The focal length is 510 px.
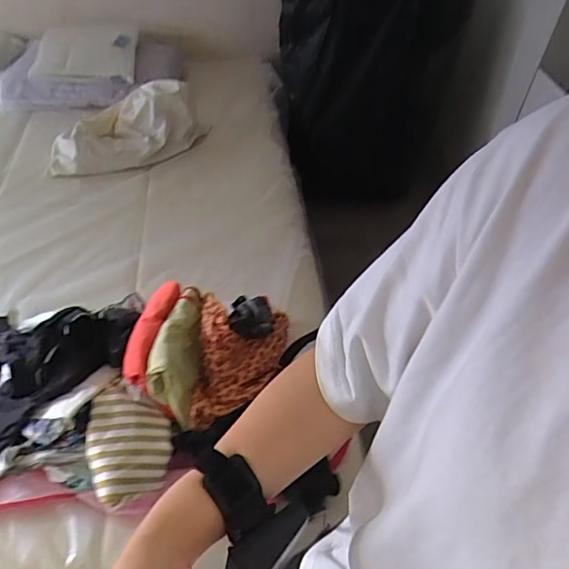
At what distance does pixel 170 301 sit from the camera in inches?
39.71

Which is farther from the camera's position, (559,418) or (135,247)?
(135,247)

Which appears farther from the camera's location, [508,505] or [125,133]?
[125,133]

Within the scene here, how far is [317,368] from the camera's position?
425 mm

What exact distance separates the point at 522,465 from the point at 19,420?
882 mm

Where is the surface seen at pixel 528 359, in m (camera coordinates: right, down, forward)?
(0.115, 0.035, 0.242)

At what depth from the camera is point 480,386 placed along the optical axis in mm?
258

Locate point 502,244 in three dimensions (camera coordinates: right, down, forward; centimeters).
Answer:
(11.1, -2.0, 26.0)

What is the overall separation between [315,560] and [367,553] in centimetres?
15.5

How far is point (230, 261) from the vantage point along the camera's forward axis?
1449 millimetres

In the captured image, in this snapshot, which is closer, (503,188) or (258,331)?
(503,188)

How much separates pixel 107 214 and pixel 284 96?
1003 mm

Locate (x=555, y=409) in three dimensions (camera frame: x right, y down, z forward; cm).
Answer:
(12.2, 5.6, 23.1)

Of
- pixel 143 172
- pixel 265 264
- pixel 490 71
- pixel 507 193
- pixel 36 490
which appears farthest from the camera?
pixel 490 71

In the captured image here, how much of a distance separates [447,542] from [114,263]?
1285 mm

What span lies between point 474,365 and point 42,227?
4.630 ft

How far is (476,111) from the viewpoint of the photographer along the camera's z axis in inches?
102.47

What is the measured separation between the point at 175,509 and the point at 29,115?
193.9 centimetres

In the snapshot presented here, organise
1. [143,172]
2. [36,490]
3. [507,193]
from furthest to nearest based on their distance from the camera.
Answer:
[143,172]
[36,490]
[507,193]

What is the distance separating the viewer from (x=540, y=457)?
0.234 metres

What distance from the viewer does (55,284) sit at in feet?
4.304

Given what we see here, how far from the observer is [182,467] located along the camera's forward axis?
3.071 ft

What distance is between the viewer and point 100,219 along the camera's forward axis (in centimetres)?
150.2
